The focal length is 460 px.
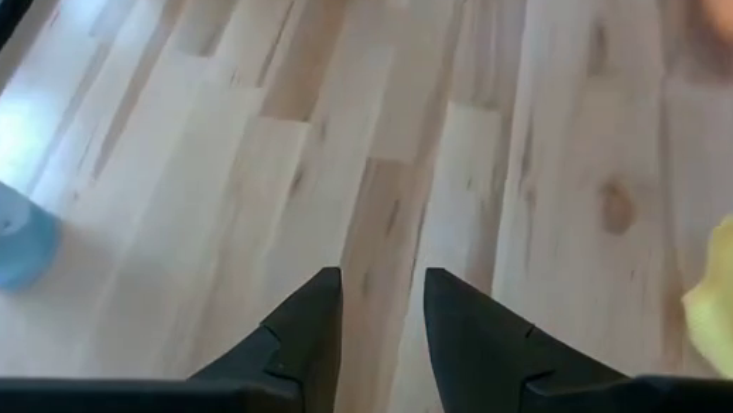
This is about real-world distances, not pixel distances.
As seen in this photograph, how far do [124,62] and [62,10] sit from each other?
9.3 cm

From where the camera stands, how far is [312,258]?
274mm

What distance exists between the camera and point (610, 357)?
0.24 m

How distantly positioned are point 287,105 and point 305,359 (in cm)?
27.8

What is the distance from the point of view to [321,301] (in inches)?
3.30

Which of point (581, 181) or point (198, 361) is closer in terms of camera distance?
point (198, 361)

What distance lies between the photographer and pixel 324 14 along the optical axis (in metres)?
0.35

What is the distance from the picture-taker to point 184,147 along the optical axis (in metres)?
0.31

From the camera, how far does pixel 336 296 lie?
0.297 feet

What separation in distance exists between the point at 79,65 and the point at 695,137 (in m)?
0.44

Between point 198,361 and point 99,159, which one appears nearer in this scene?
point 198,361

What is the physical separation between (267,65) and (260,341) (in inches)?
11.90

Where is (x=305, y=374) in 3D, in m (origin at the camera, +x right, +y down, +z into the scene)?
(-0.008, 0.022, 0.061)

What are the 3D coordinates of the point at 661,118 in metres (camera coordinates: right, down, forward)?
(0.188, -0.056, 0.298)

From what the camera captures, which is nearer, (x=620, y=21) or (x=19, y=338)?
(x=19, y=338)

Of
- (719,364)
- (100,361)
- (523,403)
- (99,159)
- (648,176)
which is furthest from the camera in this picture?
(99,159)

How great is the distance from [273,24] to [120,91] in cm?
12.7

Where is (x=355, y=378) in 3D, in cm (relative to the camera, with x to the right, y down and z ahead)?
(-0.6, 9.2, 24.5)

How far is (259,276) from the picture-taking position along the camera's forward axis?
0.27 meters

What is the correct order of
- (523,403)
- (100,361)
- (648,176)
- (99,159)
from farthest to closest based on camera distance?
(99,159)
(648,176)
(100,361)
(523,403)

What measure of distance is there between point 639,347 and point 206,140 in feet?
0.95

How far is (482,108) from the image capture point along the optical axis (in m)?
0.31

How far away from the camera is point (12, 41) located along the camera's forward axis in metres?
0.37
